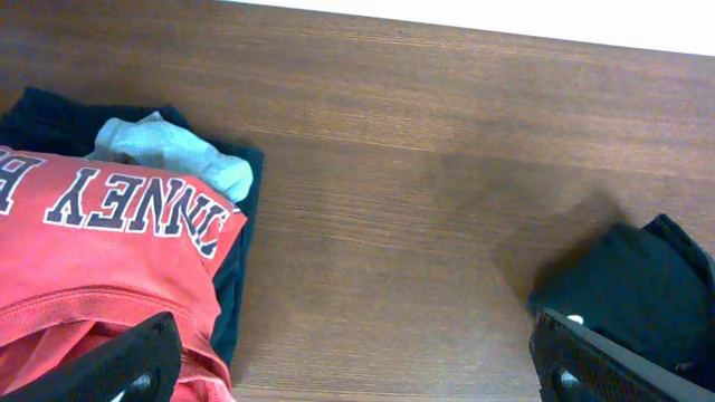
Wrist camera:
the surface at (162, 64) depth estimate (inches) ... 15.1
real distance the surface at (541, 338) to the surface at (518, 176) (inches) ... 12.5
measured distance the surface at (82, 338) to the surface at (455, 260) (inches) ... 11.8
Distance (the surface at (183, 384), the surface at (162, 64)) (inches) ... 12.5
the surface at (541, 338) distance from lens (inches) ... 3.6
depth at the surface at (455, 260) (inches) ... 14.2
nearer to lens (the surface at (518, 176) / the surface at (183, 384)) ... surface at (183, 384)
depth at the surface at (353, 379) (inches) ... 13.4
